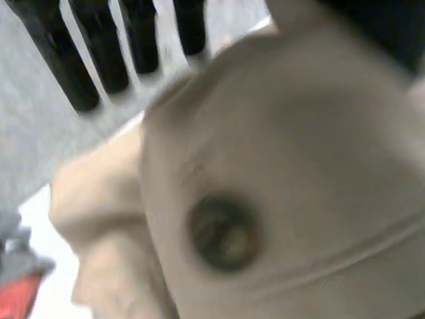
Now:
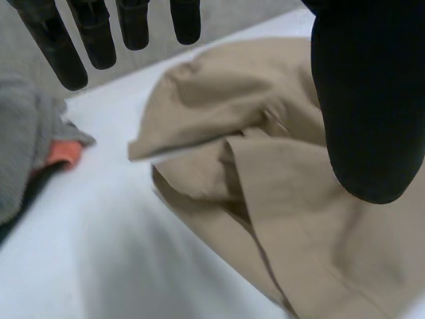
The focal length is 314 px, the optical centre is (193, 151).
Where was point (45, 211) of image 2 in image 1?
out of view
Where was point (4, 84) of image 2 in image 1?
out of view
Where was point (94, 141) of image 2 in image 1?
[52, 264]
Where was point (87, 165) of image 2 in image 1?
[42, 313]
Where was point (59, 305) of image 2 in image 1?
out of view
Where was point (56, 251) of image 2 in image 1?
out of view
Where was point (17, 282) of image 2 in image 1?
out of view
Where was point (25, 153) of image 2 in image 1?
out of view
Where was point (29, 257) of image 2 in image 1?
out of view
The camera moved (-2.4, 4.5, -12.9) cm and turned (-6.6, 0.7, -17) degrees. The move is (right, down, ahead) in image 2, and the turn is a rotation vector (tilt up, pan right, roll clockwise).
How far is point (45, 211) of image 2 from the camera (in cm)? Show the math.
Match in image 1: out of view, so can't triangulate
Depth ≈ 33.6 cm
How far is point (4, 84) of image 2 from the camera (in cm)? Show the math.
Match in image 1: out of view, so can't triangulate
Depth ≈ 37.4 cm
